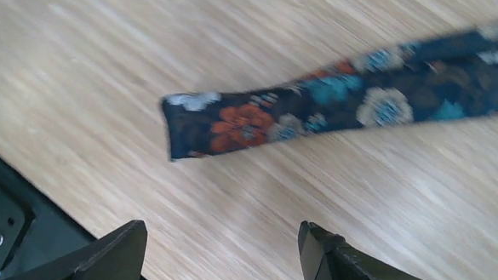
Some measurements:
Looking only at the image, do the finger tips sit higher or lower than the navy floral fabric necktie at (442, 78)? lower
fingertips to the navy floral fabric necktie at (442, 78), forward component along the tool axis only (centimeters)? 6.5 cm
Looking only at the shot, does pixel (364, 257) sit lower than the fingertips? yes
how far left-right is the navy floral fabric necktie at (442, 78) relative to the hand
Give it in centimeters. right: 10.9 cm
